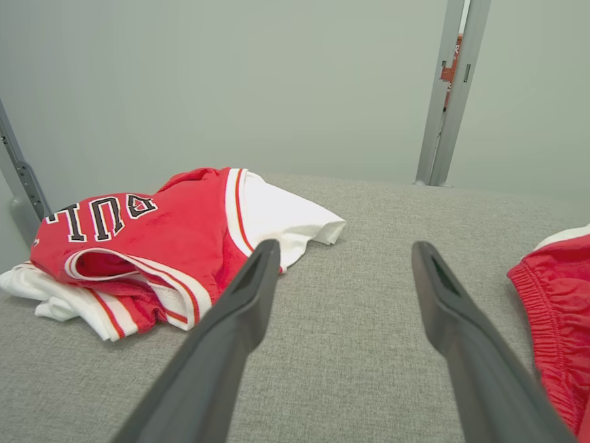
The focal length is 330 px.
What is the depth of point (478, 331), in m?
0.072
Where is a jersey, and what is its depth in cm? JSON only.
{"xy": [119, 267], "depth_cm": 23.9}
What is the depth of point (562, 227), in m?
0.365
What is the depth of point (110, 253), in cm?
22.9
